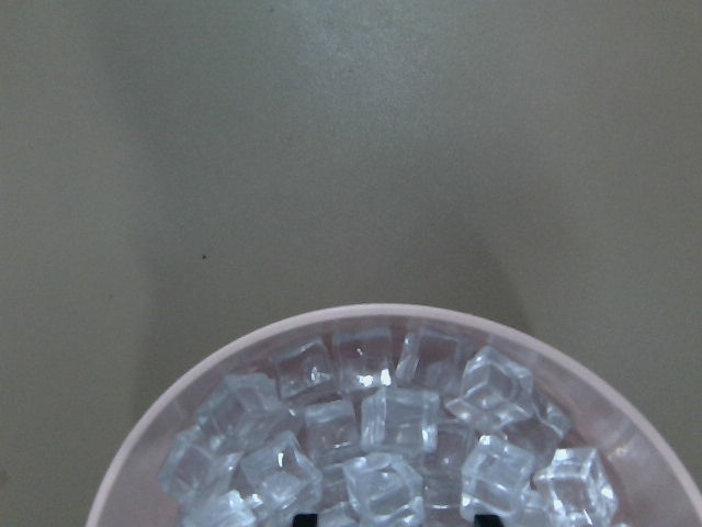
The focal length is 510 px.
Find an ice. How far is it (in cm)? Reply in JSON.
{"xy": [398, 417], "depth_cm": 18.6}
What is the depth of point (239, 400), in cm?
18.9
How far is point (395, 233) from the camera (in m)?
0.250
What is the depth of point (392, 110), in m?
0.252
